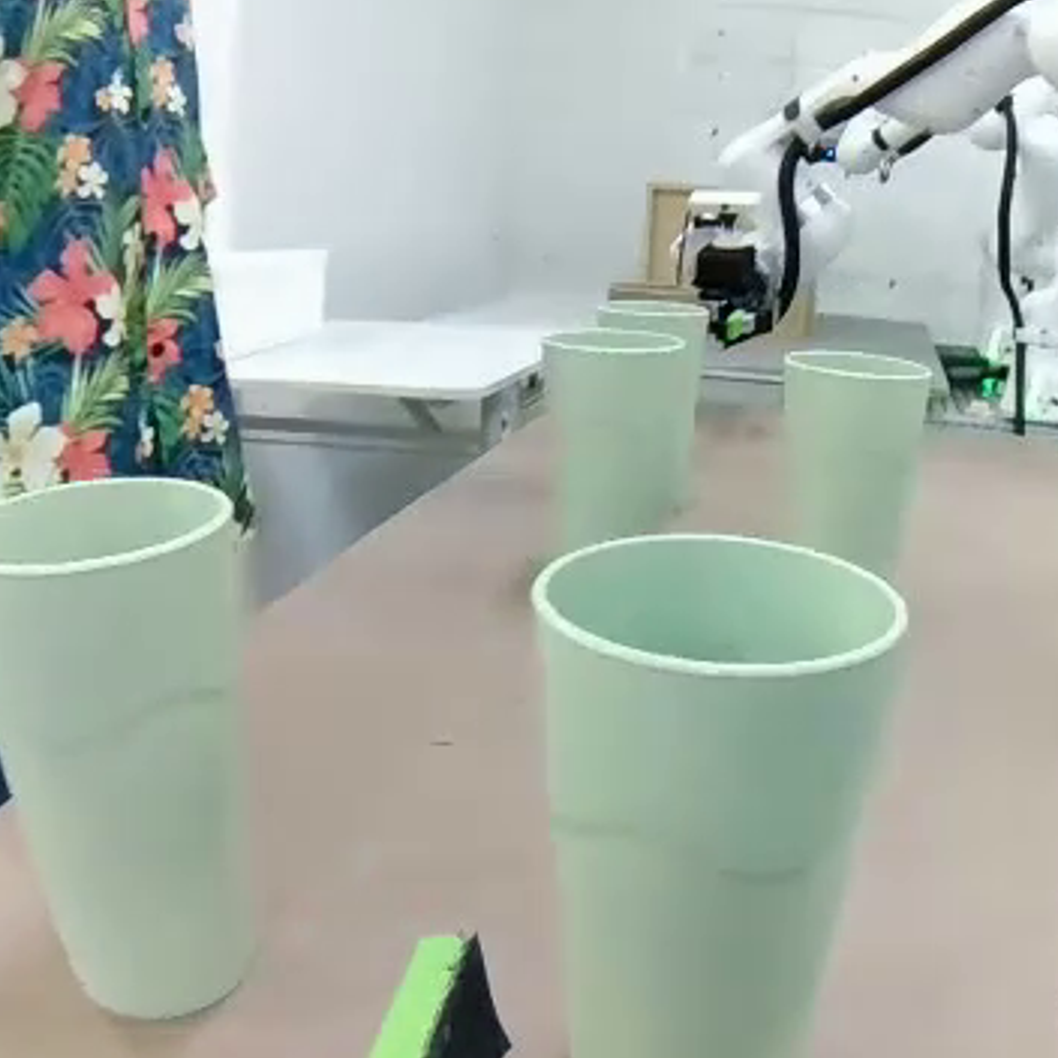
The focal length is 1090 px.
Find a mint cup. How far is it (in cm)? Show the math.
Position in the image: (713, 828)
Endpoints: (554, 844), (852, 844)
Size in the image = 852 - 554 = 298 px
Physical size: about 7.1 cm
Depth = focal length * physical size / size in the image = 1090 * 7.1 / 298 = 26.0 cm
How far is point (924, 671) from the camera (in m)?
0.61
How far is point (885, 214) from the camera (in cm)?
344.7
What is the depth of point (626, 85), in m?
3.54
